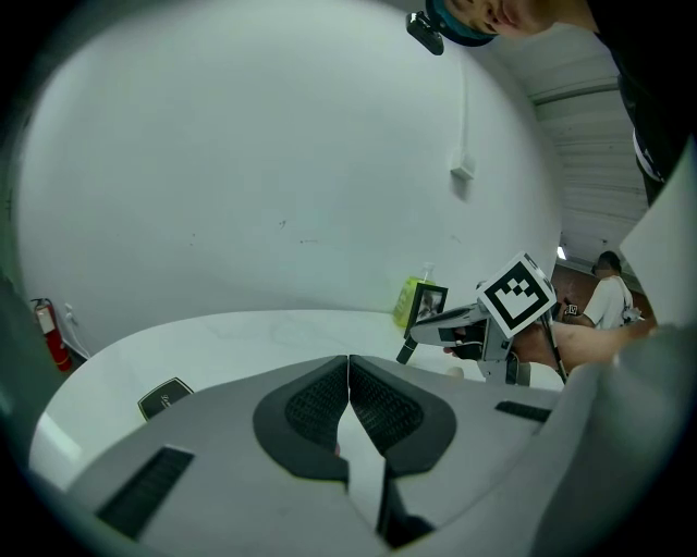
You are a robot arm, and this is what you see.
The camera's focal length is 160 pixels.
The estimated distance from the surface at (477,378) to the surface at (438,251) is 418 mm.
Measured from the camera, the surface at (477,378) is 294 mm away.
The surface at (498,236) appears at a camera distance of 628 mm.
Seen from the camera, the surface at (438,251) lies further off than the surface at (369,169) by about 132 mm.
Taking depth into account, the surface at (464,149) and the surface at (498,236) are 445 mm apart.
